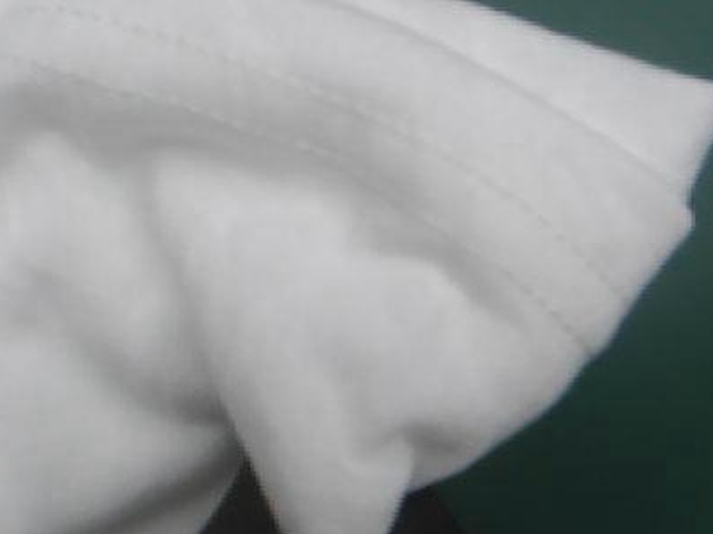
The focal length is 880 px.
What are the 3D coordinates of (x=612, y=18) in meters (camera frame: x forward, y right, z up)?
(0.171, 0.049, 0.047)

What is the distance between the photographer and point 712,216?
177 millimetres

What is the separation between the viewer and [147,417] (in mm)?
106

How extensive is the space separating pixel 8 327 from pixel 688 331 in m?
0.13

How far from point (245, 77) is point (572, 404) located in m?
0.11

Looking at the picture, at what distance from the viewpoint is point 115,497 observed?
106 millimetres

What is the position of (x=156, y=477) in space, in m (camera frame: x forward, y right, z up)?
(0.106, -0.024, -0.026)

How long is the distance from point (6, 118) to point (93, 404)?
1.51 inches

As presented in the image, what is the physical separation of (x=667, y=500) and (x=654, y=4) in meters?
0.10

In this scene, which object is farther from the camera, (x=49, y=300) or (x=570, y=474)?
(x=570, y=474)

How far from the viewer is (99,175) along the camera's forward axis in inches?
4.30

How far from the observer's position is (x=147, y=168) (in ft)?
0.35

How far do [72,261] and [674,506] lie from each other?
136 millimetres

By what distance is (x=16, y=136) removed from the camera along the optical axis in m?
0.11

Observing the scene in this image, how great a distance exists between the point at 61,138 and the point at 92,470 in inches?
1.63

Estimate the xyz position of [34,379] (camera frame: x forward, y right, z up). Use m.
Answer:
(0.108, -0.040, -0.014)

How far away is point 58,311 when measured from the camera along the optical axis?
0.11 m

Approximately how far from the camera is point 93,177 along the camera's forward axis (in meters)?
0.11

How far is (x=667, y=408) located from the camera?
0.597 feet
